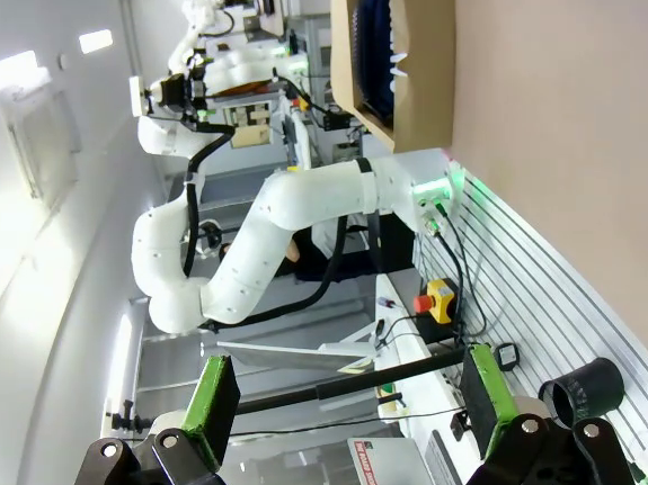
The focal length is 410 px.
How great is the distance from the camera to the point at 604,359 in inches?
18.02

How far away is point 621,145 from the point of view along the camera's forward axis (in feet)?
0.829

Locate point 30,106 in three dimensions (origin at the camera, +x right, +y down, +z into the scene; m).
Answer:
(-2.008, -0.956, 2.201)

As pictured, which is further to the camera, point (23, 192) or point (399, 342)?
point (23, 192)

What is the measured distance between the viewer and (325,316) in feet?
13.193

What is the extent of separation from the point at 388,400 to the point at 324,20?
207.3 centimetres

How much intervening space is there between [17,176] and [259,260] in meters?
2.286

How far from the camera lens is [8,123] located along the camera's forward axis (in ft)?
6.488

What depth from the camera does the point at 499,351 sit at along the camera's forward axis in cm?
70.1

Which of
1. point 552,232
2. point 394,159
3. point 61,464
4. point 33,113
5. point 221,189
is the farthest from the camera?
point 221,189

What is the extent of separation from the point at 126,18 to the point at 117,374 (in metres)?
3.929

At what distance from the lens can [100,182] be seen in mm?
3394

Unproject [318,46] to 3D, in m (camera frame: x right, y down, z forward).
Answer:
(-0.032, -1.120, 2.165)

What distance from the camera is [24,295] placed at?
207.7 centimetres

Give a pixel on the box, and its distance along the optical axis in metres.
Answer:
[424, 73], 0.468 metres

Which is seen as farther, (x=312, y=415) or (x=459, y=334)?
(x=312, y=415)

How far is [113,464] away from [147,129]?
32.52 inches

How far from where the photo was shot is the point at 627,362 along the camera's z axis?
416 millimetres
